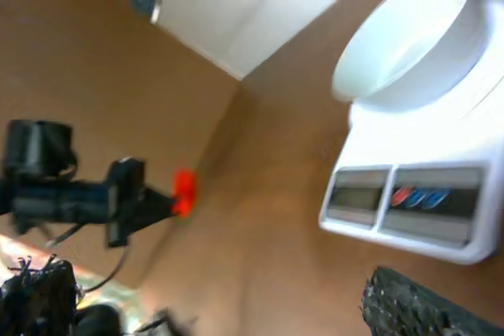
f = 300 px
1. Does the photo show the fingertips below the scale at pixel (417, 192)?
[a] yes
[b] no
[a] yes
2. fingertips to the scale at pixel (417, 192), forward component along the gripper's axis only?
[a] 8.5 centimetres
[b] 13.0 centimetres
[b] 13.0 centimetres
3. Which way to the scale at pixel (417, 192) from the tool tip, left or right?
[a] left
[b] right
[b] right
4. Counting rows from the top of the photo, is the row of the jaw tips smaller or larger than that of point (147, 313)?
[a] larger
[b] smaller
[b] smaller
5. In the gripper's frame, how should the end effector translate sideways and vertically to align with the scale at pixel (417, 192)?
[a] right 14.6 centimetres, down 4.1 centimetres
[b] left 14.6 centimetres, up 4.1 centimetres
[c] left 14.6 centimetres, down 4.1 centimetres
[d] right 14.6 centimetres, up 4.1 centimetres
[a] right 14.6 centimetres, down 4.1 centimetres
